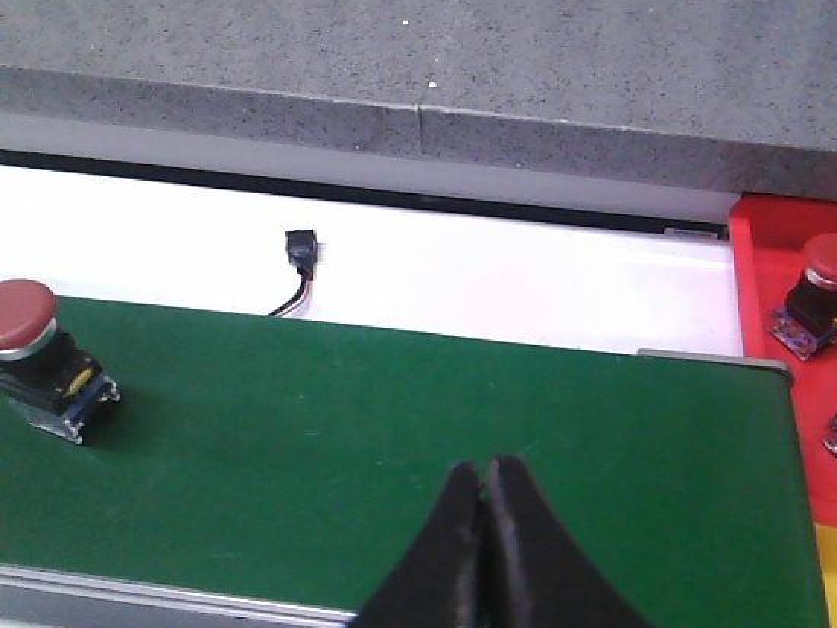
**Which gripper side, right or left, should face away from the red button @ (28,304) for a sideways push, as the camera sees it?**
right

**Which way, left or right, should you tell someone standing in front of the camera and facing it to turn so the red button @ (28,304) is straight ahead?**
right

